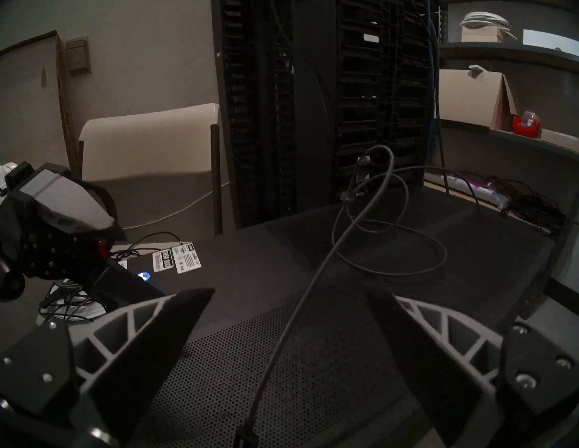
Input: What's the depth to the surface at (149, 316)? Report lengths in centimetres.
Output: 8 cm
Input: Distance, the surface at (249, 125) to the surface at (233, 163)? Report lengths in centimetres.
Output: 17 cm
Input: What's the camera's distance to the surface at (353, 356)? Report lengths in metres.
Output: 0.20 m
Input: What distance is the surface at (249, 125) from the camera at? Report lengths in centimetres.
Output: 103 cm
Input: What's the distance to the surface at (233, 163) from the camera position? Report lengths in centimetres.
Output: 106 cm
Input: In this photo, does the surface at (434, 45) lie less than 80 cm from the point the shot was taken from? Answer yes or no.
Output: yes
